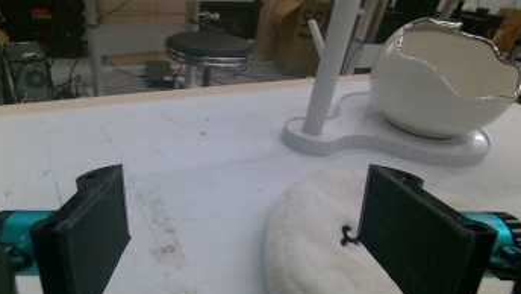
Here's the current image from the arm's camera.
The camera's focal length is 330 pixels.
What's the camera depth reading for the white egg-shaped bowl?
296 mm
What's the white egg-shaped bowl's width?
128 mm
